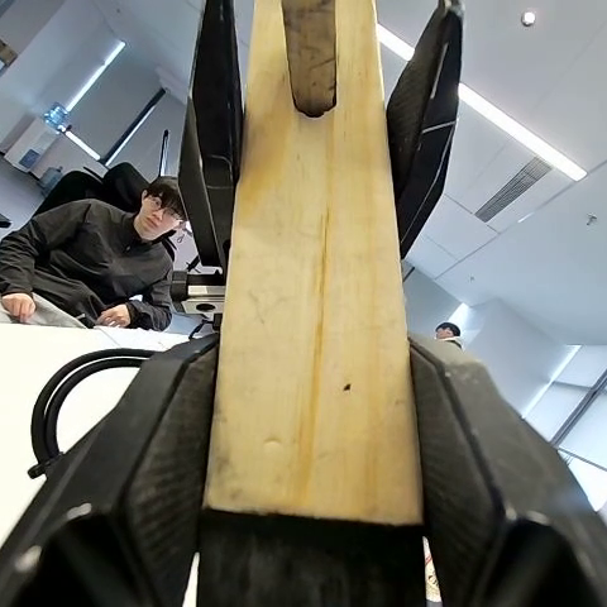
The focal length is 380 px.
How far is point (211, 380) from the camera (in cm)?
7.8
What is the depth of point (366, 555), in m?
0.067
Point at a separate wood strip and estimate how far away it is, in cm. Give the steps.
Location: (307, 18)
Edge pixels: (288, 58), (335, 58)
Span in the image = 335 - 288 = 47 px
Actual span ≈ 1.2 cm
Depth = focal length · actual span / span in the image = 380 · 1.2 / 47 = 9.7 cm
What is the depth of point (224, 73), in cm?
9.4
